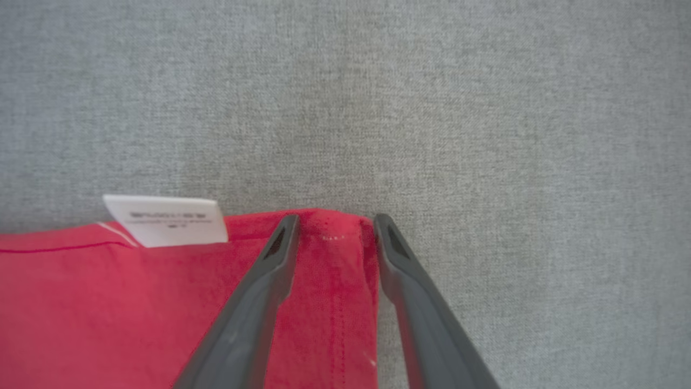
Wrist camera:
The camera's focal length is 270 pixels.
Operator: Not the pixel distance, the real one: how far is the surface at (469, 217) from the surface at (625, 113) in cm? Just the number.
Robot: 8.5
Operator: Camera-to-surface at (624, 176) range in cm? Just the number.
Robot: 10.9
Operator: What's the distance from my viewpoint to the surface at (332, 275) in cm? Just the number.
Robot: 10.0
